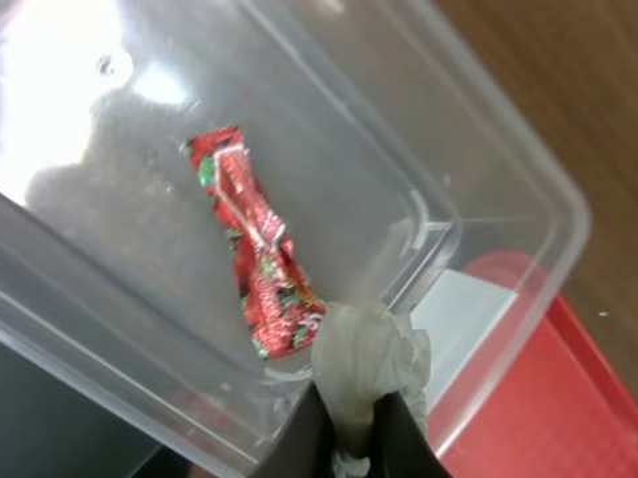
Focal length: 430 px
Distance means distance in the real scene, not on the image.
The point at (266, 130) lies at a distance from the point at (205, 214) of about 6.0 cm.
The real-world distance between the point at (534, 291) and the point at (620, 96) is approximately 24.8 cm.
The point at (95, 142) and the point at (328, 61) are 13.7 cm apart.
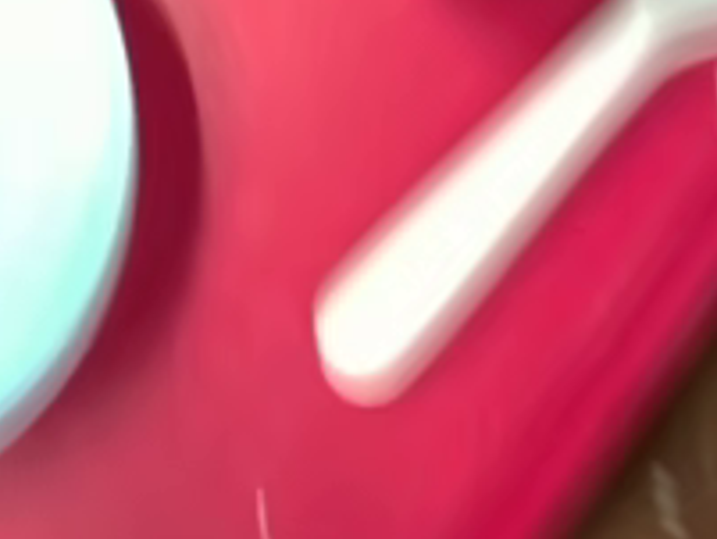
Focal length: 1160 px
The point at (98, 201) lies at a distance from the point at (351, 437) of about 8.6 cm.
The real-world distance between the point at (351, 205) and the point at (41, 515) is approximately 11.7 cm.
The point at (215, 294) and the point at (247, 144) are 3.9 cm apart.
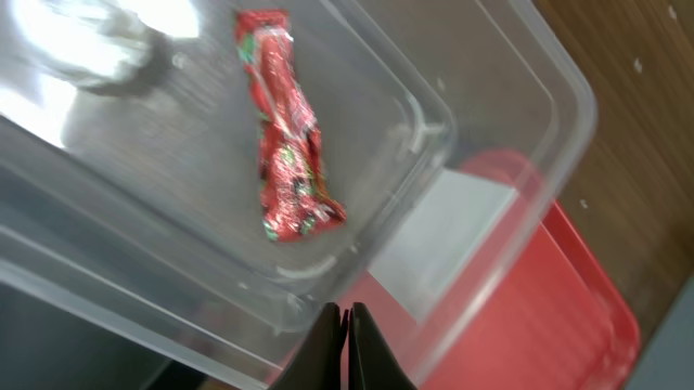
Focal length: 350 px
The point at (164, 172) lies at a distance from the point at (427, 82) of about 17.8 cm.
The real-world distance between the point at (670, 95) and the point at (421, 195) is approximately 30.0 cm.
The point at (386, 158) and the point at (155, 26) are 15.5 cm apart.
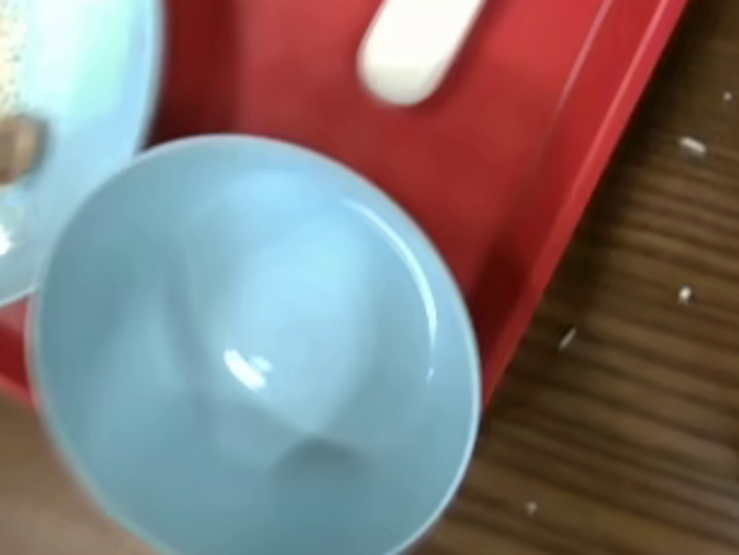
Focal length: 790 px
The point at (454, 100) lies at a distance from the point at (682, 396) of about 10.1 cm.
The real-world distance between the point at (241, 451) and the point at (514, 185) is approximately 11.6 cm.
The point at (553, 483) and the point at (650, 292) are 6.3 cm apart.
